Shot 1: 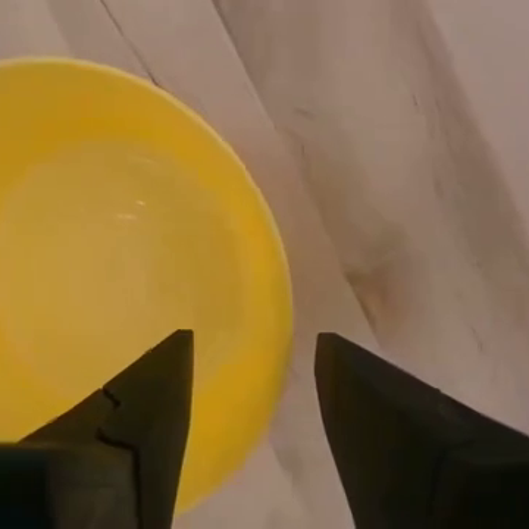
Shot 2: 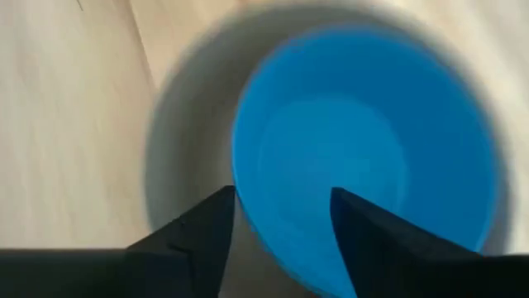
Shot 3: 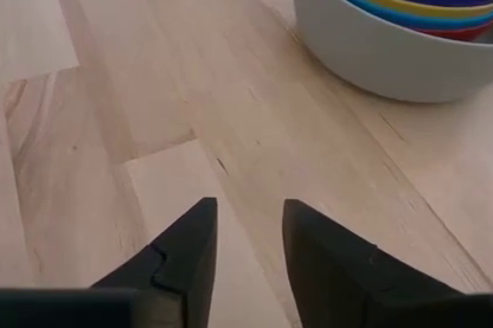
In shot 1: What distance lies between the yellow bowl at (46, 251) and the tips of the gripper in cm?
Estimated at 7.3 cm.

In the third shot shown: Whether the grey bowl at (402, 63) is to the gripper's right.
yes

